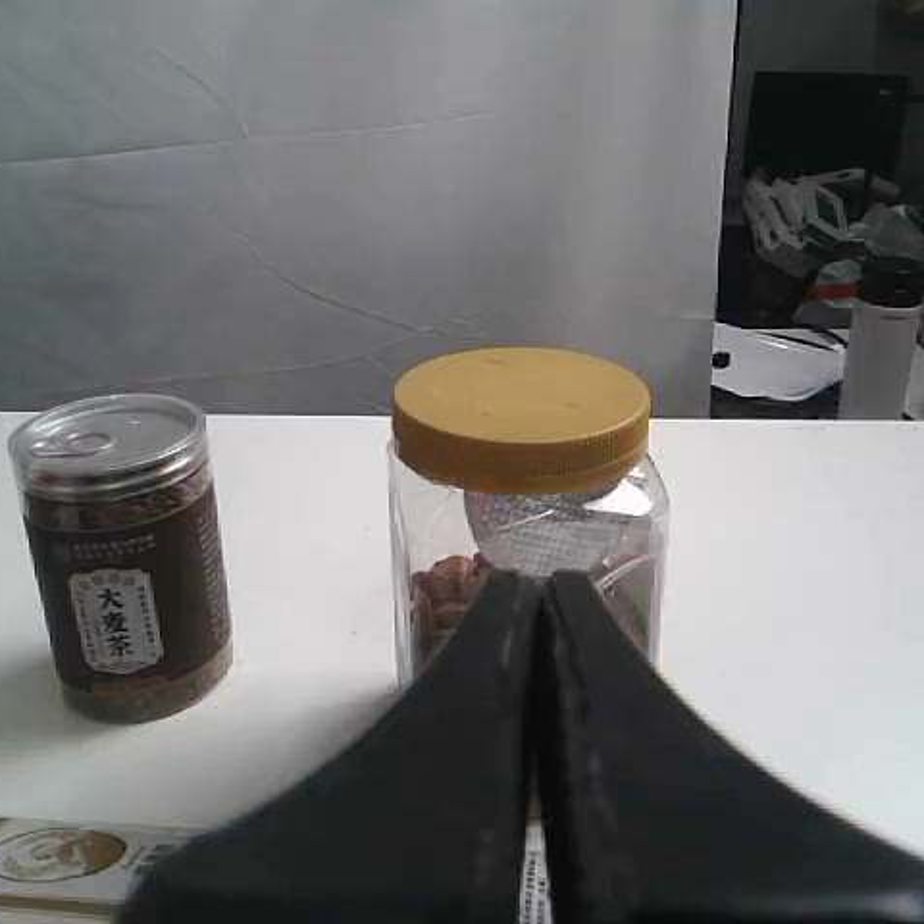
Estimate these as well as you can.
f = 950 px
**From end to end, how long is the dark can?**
About 14.4 cm

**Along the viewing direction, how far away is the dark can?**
About 38.7 cm

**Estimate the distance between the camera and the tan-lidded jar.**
About 32.6 cm

